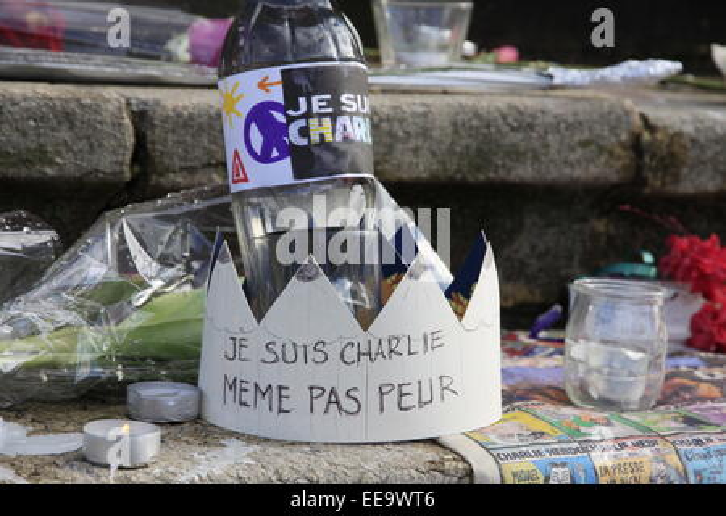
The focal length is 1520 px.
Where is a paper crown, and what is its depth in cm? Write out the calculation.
Location: (350, 360)
Edge pixels: (202, 360), (499, 360)
Apparent size = 499 - 202 = 297 px
Real size ≈ 16.0 cm
Depth = focal length × real size / apparent size = 1520 × 16.0 / 297 = 81.9 cm
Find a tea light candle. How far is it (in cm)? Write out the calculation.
Location: (121, 442)
Edge pixels: (84, 442), (160, 444)
Apparent size = √((160 - 84)² + (444 - 442)²) = 76 px
Real size ≈ 3.9 cm
Depth = focal length × real size / apparent size = 1520 × 3.9 / 76 = 78.0 cm
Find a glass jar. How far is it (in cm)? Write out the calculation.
Location: (615, 344)
Edge pixels: (612, 410), (618, 279)
Apparent size = √((618 - 612)² + (410 - 279)²) = 131 px
Real size ≈ 7.9 cm
Depth = focal length × real size / apparent size = 1520 × 7.9 / 131 = 91.7 cm
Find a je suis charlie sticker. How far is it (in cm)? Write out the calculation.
Location: (297, 124)
Edge pixels: (225, 136), (370, 112)
Apparent size = √((370 - 225)² + (136 - 112)²) = 147 px
Real size ≈ 8.3 cm
Depth = focal length × real size / apparent size = 1520 × 8.3 / 147 = 85.8 cm
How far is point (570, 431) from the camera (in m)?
0.854
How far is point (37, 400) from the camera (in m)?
0.885
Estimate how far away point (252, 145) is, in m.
0.855
